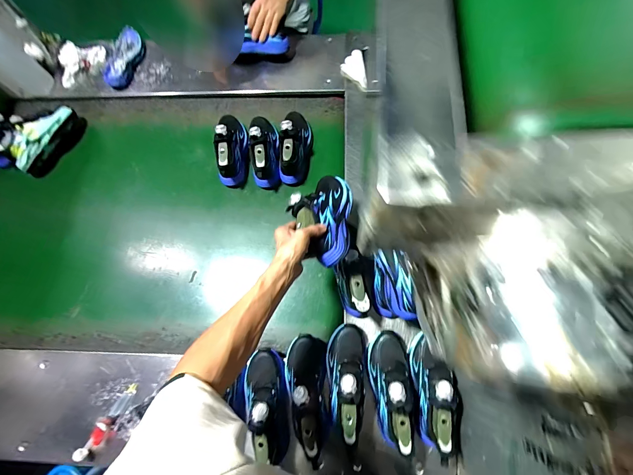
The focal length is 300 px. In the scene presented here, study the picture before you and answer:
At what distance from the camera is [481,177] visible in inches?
5.70

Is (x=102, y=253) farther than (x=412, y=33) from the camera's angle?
Yes

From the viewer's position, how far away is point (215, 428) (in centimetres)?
27.7

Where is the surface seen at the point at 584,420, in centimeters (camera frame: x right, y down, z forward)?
(28.5, 19.5, 32.4)

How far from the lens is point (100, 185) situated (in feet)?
2.916

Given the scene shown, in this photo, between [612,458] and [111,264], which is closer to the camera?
[612,458]

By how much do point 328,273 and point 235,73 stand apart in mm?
729

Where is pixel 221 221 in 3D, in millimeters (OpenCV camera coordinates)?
(-279, -47, 893)

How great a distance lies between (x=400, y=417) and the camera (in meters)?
0.590

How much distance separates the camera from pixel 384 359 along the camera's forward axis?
67.0cm

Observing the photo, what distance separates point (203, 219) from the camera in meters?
0.892

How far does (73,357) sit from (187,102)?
0.805 metres

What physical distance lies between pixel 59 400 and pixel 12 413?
287 millimetres

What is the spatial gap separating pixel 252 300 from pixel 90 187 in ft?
2.452

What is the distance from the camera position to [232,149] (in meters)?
0.848

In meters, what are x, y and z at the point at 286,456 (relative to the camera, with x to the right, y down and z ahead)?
(-0.066, 0.476, 0.659)

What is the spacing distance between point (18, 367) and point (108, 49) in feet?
3.220

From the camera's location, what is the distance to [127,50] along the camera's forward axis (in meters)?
0.984

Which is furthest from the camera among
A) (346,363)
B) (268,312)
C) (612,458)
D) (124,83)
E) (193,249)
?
(124,83)

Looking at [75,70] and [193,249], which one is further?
[75,70]

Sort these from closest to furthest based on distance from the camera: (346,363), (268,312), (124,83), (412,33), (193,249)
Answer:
(412,33) → (268,312) → (346,363) → (193,249) → (124,83)

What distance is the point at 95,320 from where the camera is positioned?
0.908m

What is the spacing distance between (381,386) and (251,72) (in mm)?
1016
